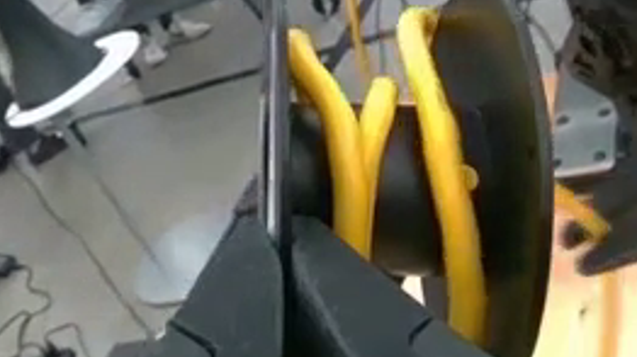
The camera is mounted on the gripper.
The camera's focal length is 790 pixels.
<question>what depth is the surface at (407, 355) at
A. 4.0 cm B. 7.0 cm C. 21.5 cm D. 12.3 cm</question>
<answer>B. 7.0 cm</answer>
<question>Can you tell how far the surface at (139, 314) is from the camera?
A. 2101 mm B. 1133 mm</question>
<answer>A. 2101 mm</answer>
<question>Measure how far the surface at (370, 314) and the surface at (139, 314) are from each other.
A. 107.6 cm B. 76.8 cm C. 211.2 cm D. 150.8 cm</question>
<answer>C. 211.2 cm</answer>
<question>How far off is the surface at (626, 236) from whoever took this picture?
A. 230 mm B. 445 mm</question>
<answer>A. 230 mm</answer>
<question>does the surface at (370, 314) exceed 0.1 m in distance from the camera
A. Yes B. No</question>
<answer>B. No</answer>
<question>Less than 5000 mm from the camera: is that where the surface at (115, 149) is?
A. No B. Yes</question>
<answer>B. Yes</answer>
